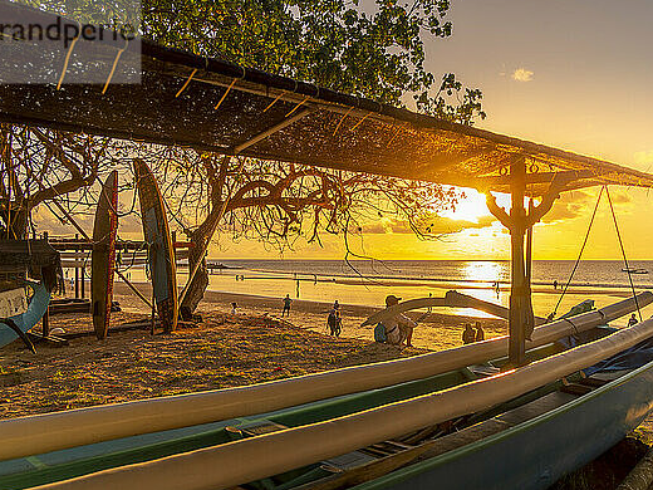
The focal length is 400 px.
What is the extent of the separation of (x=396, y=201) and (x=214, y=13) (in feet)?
17.8

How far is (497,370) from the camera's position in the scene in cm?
411

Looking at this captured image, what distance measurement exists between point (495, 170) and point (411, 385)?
235 cm

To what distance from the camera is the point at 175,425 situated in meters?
1.98

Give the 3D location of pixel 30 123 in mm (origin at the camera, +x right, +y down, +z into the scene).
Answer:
(-1713, -703, 2335)

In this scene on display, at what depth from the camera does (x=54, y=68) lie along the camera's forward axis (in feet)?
5.89

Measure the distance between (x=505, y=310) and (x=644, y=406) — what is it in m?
1.57

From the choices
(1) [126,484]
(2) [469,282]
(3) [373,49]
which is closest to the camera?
(1) [126,484]

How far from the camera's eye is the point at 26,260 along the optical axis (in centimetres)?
547

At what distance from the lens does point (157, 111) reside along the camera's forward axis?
229 centimetres

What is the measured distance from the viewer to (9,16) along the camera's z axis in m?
1.32

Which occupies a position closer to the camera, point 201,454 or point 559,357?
point 201,454

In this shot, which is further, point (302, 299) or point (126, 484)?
point (302, 299)

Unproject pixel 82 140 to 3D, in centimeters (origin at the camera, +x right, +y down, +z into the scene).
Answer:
(-244, -105, 402)

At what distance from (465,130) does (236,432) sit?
8.33 ft

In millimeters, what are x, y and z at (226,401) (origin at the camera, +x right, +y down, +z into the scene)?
(-530, 831, 2146)

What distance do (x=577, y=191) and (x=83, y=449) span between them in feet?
16.0

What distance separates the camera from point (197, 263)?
33.2 ft

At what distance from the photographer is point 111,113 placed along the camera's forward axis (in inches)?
90.9

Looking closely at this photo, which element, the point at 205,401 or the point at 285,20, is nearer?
the point at 205,401

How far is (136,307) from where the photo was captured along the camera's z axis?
73.1 ft

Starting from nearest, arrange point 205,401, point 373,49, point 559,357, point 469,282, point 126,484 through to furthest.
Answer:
point 126,484 → point 205,401 → point 559,357 → point 373,49 → point 469,282

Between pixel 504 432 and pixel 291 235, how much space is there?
8841mm
